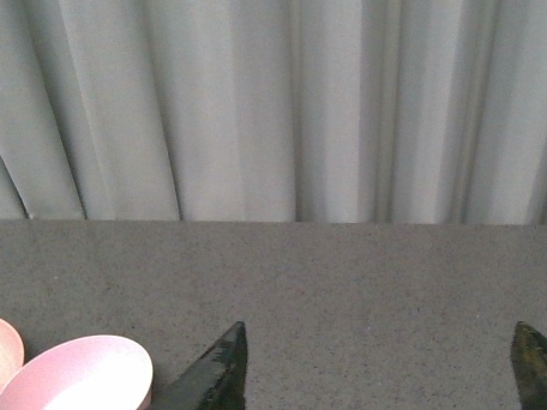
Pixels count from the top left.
- up-down alignment to the bowl at (79, 393), tool frame: 28.2 cm down
- the bowl at (79, 393) left or right of hand: left
- camera range to the bowl at (79, 393): 43.6 cm
